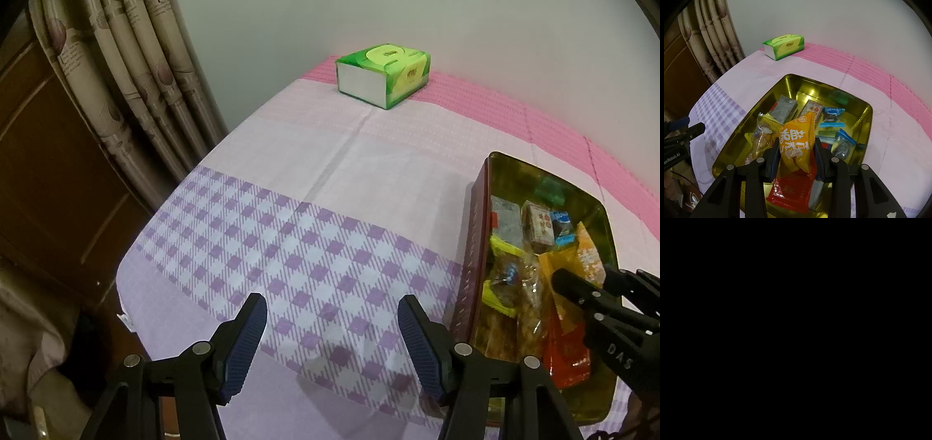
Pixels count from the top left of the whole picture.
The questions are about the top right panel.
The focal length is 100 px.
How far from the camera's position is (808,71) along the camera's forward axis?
266 mm

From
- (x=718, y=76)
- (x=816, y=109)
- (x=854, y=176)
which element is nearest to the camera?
(x=854, y=176)

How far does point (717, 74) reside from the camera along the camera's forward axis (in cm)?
68.3

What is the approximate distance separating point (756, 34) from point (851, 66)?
2.086ft

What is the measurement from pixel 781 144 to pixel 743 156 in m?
0.109

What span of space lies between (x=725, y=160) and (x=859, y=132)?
233mm

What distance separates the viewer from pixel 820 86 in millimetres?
176

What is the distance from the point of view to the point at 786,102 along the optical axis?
0.182 m

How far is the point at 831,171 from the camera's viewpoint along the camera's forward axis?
0.221 ft

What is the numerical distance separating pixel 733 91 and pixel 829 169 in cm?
30.1

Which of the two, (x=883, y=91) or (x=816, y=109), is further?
(x=883, y=91)

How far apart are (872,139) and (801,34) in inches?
18.85

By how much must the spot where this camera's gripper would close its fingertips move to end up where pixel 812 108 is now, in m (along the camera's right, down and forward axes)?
(0.025, -0.047, 0.044)

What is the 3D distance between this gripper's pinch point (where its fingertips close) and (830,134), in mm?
64

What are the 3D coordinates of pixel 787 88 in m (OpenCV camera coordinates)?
(-0.020, -0.056, 0.212)

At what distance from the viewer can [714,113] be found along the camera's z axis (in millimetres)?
220

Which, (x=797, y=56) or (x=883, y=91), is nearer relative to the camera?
(x=883, y=91)

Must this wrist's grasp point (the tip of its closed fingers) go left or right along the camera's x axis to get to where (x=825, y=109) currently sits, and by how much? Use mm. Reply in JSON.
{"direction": "right", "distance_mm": 48}

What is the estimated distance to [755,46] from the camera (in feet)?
1.982

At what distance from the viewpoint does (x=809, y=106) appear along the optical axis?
176 mm

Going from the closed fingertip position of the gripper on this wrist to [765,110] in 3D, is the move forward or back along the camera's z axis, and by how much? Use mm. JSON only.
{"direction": "forward", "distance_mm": 51}

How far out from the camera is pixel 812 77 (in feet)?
0.820

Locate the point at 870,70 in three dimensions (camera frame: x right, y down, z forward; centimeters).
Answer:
(24.3, -14.4, 25.7)

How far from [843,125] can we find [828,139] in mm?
33

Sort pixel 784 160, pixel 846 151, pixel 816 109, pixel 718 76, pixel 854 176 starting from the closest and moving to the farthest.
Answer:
1. pixel 854 176
2. pixel 784 160
3. pixel 846 151
4. pixel 816 109
5. pixel 718 76

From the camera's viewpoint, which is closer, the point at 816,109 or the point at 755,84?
the point at 816,109

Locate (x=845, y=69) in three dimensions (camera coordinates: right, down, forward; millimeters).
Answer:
(144, -136, 264)
